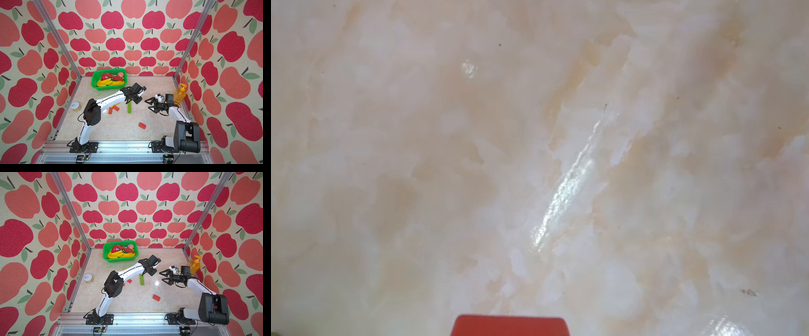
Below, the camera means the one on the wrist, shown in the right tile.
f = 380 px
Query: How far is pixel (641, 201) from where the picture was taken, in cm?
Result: 20.9
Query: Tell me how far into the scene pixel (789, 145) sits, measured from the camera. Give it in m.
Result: 0.219
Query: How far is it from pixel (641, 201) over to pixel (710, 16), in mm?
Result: 108
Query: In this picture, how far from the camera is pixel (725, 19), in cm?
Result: 22.8
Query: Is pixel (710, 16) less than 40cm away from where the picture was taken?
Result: Yes
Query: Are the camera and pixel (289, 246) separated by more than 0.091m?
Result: Yes
